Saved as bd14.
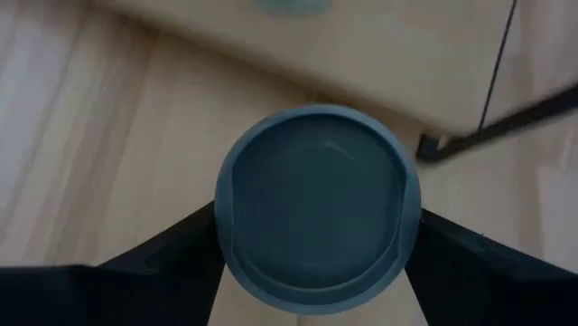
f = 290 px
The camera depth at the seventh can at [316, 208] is 3.9 in.
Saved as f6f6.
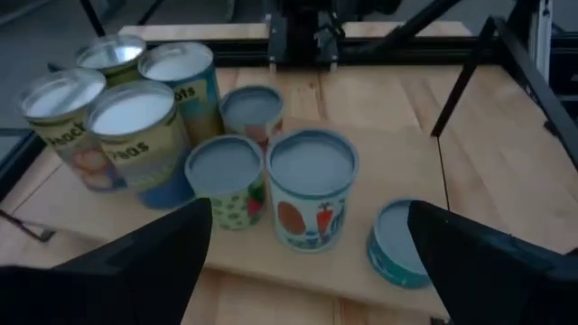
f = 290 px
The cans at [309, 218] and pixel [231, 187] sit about 2.7 in from each other.
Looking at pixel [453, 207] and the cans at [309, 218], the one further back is pixel [453, 207].
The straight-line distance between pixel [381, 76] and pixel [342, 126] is 6.4 in.
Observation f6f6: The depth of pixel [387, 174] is 12.0 in.
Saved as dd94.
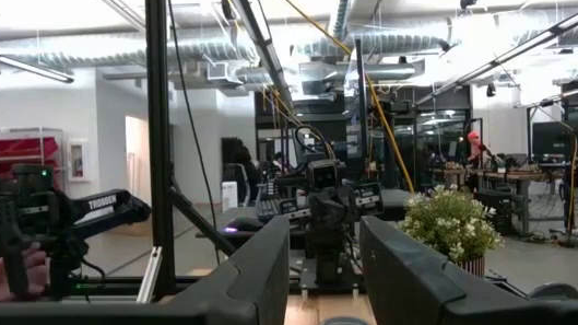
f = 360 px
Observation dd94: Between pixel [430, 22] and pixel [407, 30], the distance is 10.7 in.
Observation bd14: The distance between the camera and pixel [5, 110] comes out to 6.9 in.
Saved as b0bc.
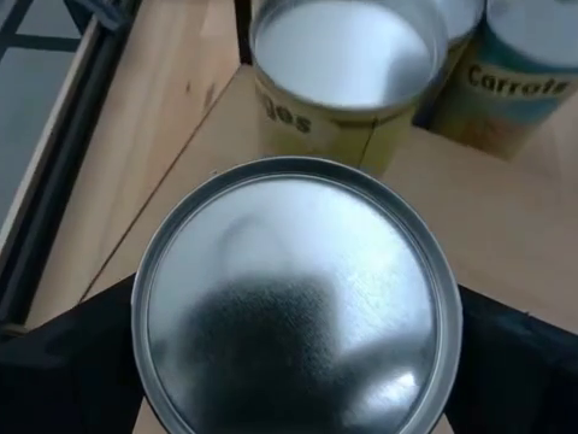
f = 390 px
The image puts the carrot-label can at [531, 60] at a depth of 7.5 in.
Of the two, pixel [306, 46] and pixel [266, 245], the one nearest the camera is pixel [266, 245].
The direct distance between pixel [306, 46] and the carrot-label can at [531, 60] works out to 5.0 in.
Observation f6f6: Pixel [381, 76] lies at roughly 20.1 in from the camera.
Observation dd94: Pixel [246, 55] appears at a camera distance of 171.1 in.
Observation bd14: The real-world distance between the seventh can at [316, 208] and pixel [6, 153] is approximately 7.5 in.
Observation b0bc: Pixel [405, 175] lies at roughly 8.9 in from the camera.
